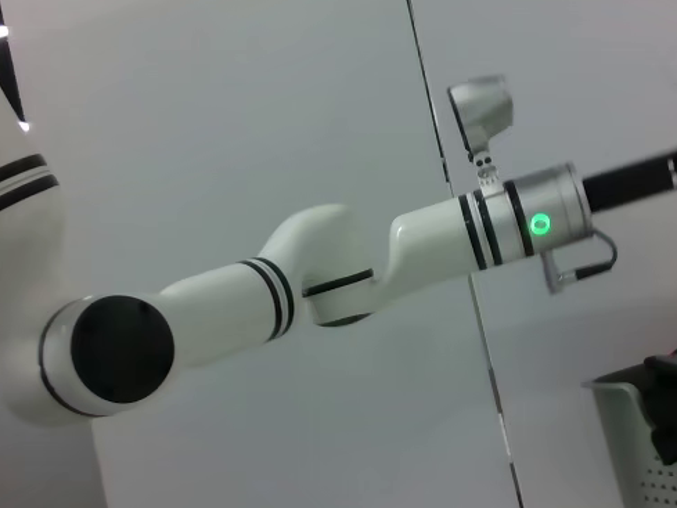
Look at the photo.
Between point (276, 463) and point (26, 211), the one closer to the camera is point (26, 211).
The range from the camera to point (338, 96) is 79.4 centimeters.
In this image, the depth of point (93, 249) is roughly 81.0 centimeters.
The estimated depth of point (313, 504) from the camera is 79.0 centimeters.
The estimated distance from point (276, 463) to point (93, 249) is 26.9 centimeters.
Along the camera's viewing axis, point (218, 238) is 80.0 centimeters out.
